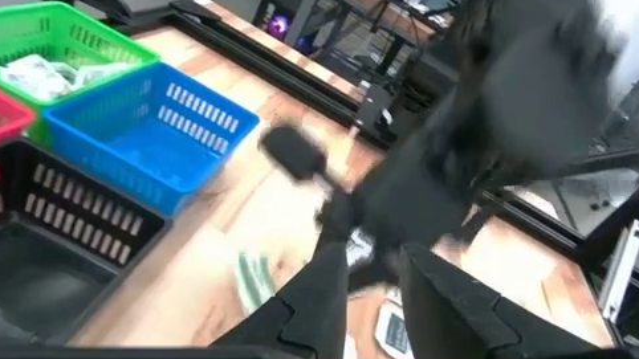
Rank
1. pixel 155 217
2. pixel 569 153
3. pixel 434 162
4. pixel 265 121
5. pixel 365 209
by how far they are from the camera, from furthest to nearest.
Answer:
pixel 265 121 > pixel 155 217 > pixel 365 209 > pixel 434 162 > pixel 569 153

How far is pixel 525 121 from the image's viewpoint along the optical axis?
19.0 cm

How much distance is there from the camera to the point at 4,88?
0.961 feet

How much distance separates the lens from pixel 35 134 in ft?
0.982

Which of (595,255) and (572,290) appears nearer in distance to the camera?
(572,290)

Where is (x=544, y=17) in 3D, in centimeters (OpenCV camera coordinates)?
(10.3, -7.4, 19.4)

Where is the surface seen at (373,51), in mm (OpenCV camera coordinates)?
(426, -1009, 3386)

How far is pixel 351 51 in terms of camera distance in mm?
3167

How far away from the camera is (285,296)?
2.92 inches

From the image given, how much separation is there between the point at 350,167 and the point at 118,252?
323mm

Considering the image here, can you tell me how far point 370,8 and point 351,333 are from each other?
1632mm

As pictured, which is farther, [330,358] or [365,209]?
[365,209]

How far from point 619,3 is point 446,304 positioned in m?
4.568

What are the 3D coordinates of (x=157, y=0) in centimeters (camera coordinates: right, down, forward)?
(-103.5, -114.3, 280.2)

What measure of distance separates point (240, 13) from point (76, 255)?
10.914 ft

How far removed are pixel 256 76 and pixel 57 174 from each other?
15.47 inches

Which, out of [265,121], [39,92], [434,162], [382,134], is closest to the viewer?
[434,162]

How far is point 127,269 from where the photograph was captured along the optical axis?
0.772 ft

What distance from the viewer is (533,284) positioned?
0.538 m

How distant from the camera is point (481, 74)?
196 mm

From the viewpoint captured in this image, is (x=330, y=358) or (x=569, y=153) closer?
(x=330, y=358)

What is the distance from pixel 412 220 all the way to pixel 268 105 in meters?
0.390

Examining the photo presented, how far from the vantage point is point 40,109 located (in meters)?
0.294
